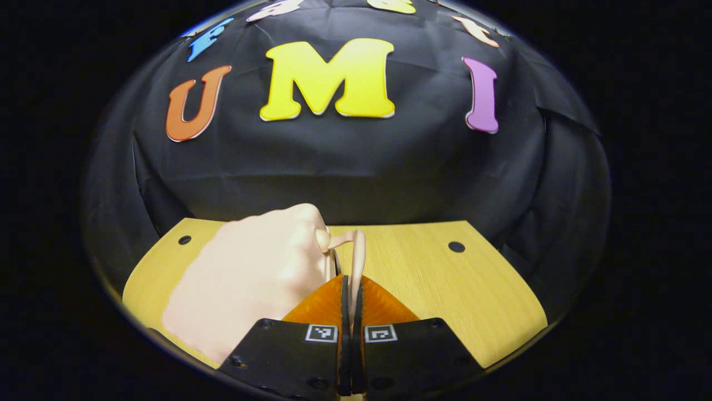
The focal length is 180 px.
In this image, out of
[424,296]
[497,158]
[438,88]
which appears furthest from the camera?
[497,158]

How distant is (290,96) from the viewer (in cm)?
32.5

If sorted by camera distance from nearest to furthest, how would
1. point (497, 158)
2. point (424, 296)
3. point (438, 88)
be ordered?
point (424, 296) < point (438, 88) < point (497, 158)

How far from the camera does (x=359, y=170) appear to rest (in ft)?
1.348

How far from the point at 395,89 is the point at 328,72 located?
0.548ft

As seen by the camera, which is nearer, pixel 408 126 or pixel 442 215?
pixel 408 126

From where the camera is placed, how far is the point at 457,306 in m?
0.232

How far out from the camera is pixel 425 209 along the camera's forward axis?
48.7cm

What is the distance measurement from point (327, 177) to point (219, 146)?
323 mm

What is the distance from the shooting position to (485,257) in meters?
0.345

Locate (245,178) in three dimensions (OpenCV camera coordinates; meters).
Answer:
(-0.287, -0.071, 0.395)

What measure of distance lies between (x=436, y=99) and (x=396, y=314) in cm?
48.7

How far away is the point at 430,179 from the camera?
44.0cm

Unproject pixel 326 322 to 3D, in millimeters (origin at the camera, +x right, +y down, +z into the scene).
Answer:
(-16, 74, 75)

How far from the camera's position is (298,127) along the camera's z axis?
35.8 centimetres

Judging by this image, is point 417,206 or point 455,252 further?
point 417,206

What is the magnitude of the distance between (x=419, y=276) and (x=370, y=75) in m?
0.523

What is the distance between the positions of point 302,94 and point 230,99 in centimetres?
21.5

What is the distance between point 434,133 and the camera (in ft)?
1.249

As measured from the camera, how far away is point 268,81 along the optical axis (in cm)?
30.1

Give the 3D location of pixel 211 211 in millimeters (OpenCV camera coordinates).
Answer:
(-466, 32, 431)

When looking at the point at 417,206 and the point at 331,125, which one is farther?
the point at 417,206

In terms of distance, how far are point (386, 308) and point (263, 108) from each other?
1.559ft
